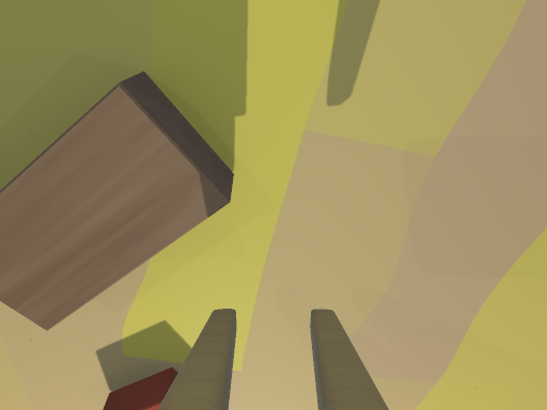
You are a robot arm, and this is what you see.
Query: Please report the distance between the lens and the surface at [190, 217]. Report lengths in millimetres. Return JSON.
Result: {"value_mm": 99}
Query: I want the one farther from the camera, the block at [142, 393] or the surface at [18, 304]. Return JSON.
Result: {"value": "block at [142, 393]"}
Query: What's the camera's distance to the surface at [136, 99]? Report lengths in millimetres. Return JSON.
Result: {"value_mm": 83}
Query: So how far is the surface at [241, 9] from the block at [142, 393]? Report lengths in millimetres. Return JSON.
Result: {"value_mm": 159}
